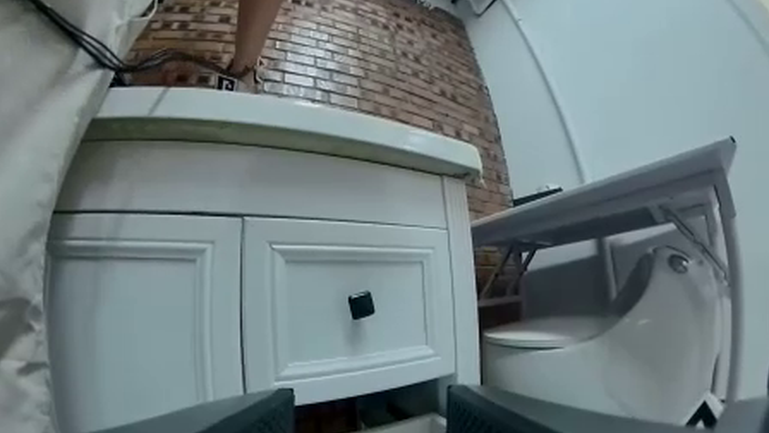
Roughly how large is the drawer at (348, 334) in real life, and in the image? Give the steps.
Real size: about 21.8 cm
Edge pixels: (348, 222), (348, 396)
Size in the image = 396 - 222 = 174 px
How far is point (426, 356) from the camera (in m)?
0.34
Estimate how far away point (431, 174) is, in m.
0.40
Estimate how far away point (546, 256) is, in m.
1.02
